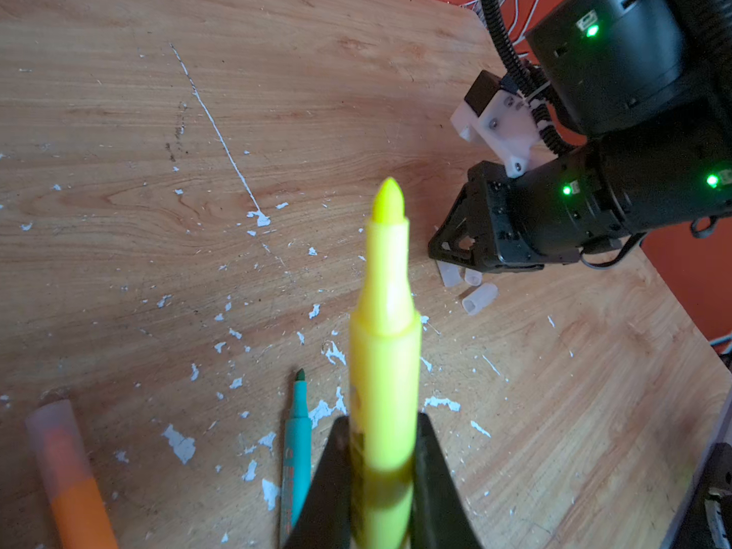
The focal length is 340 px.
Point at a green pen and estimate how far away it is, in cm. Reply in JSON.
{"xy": [297, 456], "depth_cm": 18.6}
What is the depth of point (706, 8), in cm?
13.3
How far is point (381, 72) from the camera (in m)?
0.426
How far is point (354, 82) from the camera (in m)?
0.389
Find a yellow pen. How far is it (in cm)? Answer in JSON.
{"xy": [384, 319], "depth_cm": 5.9}
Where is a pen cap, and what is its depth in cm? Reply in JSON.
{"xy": [51, 424], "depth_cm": 15.2}
